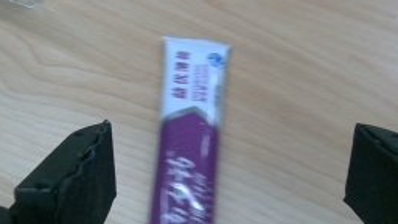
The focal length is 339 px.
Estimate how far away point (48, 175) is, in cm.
6.9
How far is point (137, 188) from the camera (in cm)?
18.8
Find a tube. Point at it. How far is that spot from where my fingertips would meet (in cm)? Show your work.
Where the fingertips would meet: pixel (228, 141), depth ≈ 11.2 cm
Tube: pixel (186, 184), depth ≈ 16.9 cm
Forward = object depth − fingertip depth = 16.9 − 11.2 = 5.7 cm
Right of the fingertips ≈ -1.6 cm
Down from the fingertips ≈ 2.5 cm
Distance = √(forward² + right² + down²) = √(5.7² + (-1.6)² + 2.5²) = 6.4 cm
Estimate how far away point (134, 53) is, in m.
0.23
